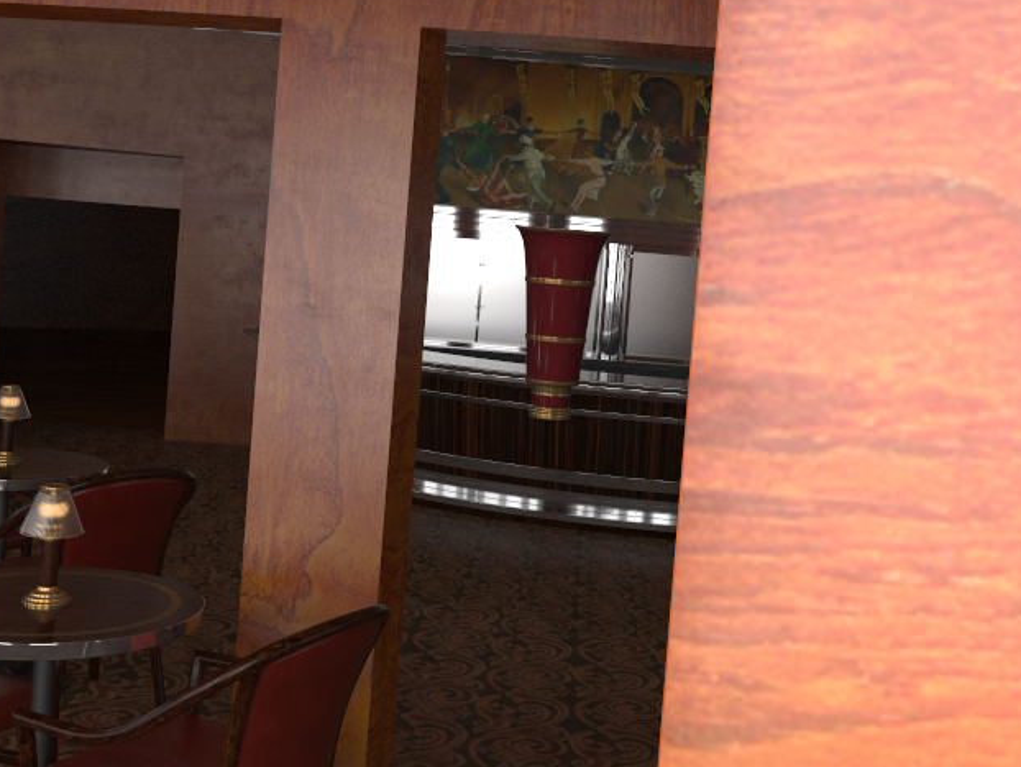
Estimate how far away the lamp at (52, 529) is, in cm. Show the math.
Opposite edges: (51, 482), (51, 611)
True size ≈ 27.5 cm
Size in the image = 611 - 482 = 129 px
Focal length ≈ 1460 px
Distance from the camera = focal length * true size / size in the image = 1460 * 27.5 / 129 = 311.2 cm
